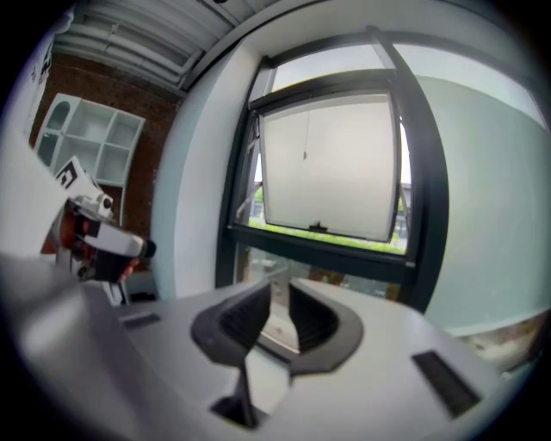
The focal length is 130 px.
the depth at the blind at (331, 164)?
25.7 in

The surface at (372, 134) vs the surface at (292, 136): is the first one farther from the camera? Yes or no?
no

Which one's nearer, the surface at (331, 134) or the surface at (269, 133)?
the surface at (331, 134)

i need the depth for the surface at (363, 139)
20.8 in

